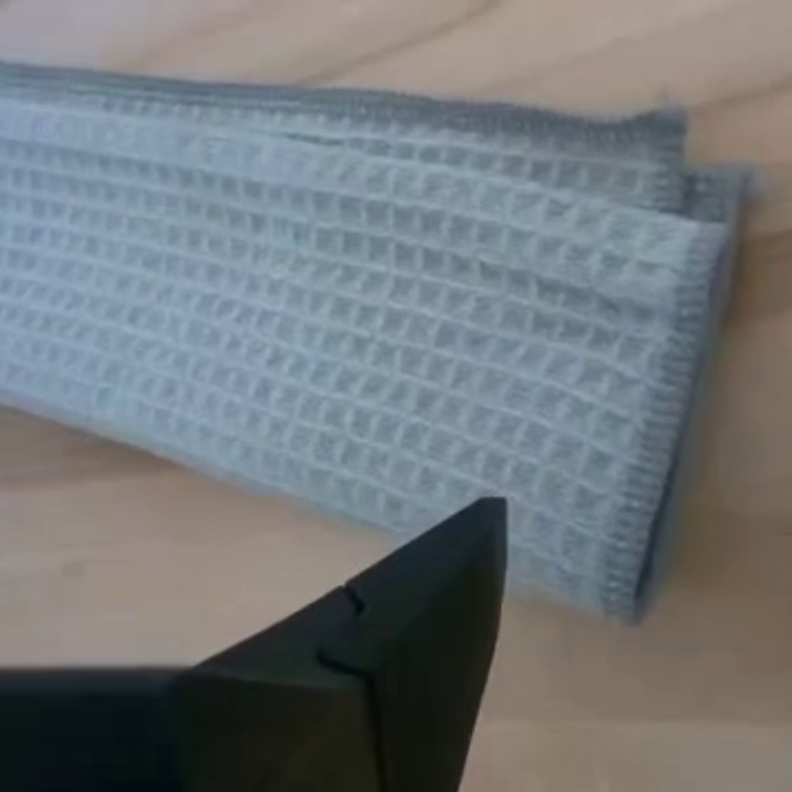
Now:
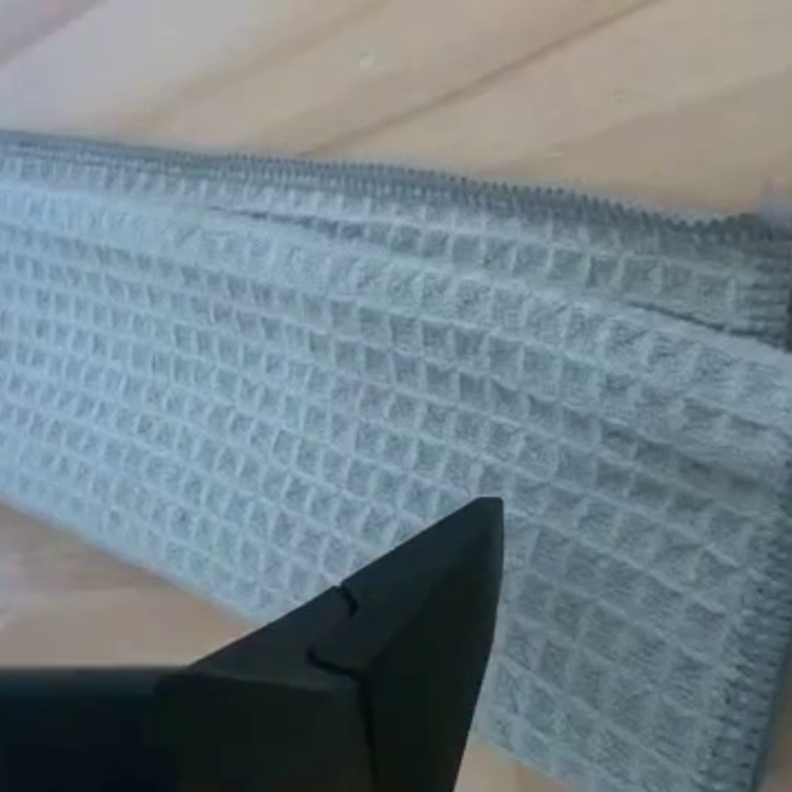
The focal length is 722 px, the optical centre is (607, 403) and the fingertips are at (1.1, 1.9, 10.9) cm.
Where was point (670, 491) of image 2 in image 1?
[590, 328]
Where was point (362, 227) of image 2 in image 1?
[342, 141]
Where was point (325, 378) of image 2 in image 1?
[305, 261]
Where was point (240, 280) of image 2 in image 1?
[233, 179]
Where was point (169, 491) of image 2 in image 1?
[157, 367]
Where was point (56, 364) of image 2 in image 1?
[48, 266]
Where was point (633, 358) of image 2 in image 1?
[563, 224]
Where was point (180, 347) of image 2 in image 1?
[172, 244]
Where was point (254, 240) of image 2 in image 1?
[247, 144]
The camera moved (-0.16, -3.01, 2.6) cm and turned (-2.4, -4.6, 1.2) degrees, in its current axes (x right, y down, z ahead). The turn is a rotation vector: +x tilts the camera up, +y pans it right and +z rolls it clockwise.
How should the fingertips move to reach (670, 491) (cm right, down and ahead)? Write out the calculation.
Same point in image 1: (590, 328)
Lens distortion: small
Without the rotation = (590, 328) rotated by (2.4, 4.6, -1.2) degrees = (646, 297)
Shift in y = 297 - 491 = -194 px
Pixels from centre = 297 - 403 = -106 px
Depth = (focal length * move down - pixels from centre * move ahead) / shift = (722 * (-3.01) - (-106) * 2.6) / (-194) = (-2173.22 - (-275.6)) / (-194) = -1897.62 / (-194) = 9.8 cm
Right of the camera = (x - centre x) * depth / focal length = (670 - 607) * 9.8 / 722 = 0.9 cm
Down from the camera = (y - centre y) * depth / focal length = (491 - 403) * 9.8 / 722 = 1.2 cm
Offset = (right, down, depth) - fingertips = (0.9, 1.2, 9.8) - (1.1, 1.9, 10.9) = (-0.2, -0.7, -1.1) cm
Between the fingers? maybe
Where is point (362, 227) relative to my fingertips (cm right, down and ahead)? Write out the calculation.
Same point in image 1: (342, 141)
Lens distortion: small
Without the rotation = (342, 141) rotated by (2.4, 4.6, -1.2) degrees = (397, 119)
Shift in y = 119 - 227 = -108 px
Pixels from centre = 119 - 403 = -284 px
Depth = (focal length * move down - pixels from centre * move ahead) / shift = (722 * (-3.01) - (-284) * 2.6) / (-108) = (-2173.22 - (-738.4)) / (-108) = -1434.82 / (-108) = 13.3 cm
Right of the camera = (x - centre x) * depth / focal length = (362 - 607) * 13.3 / 722 = -4.5 cm
Down from the camera = (y - centre y) * depth / focal length = (227 - 403) * 13.3 / 722 = -3.2 cm
Offset = (right, down, depth) - fingertips = (-4.5, -3.2, 13.3) - (1.1, 1.9, 10.9) = (-5.6, -5.1, 2.4) cm
Between the fingers? no
